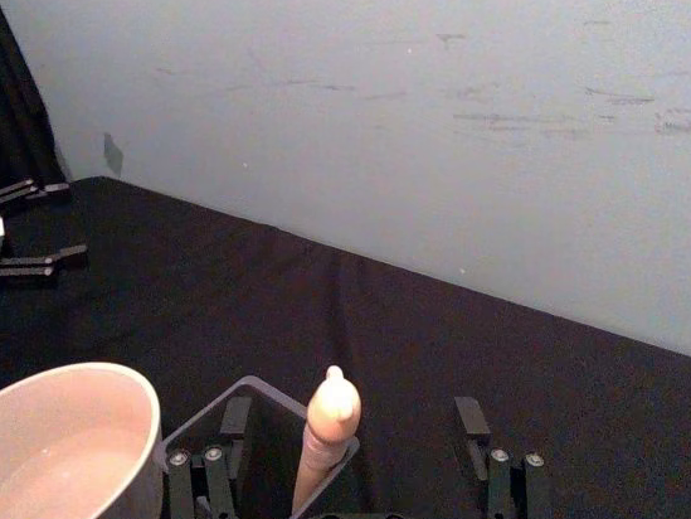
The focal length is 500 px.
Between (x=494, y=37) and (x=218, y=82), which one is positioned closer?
(x=494, y=37)

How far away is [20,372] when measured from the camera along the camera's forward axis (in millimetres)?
415

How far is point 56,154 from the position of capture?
3.101ft

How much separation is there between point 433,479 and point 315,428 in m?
0.169

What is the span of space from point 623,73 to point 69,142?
0.895 m

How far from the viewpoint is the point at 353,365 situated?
388mm

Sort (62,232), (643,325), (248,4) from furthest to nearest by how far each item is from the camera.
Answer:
(62,232), (248,4), (643,325)

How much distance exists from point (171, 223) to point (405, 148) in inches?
14.00

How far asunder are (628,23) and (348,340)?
0.294 metres

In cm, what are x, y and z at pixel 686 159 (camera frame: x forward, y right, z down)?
(32.0, 21.7, -6.4)

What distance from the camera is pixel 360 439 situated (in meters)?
0.328

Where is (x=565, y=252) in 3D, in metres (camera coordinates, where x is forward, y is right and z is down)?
(0.399, 0.176, -0.006)

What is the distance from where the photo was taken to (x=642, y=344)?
0.380 m

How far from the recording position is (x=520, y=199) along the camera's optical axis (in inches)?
15.88

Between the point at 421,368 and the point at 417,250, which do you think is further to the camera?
the point at 417,250

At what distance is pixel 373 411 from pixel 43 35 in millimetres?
799

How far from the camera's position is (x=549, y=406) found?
33.8 centimetres

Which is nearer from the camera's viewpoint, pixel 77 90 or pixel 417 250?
pixel 417 250

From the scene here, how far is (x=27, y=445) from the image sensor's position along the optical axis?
0.303m

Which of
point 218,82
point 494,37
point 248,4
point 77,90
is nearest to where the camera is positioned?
point 494,37

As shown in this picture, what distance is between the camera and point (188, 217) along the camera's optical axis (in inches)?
26.10

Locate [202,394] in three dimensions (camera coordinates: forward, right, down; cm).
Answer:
(37.4, -10.9, 10.3)

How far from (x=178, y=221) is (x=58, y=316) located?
214mm
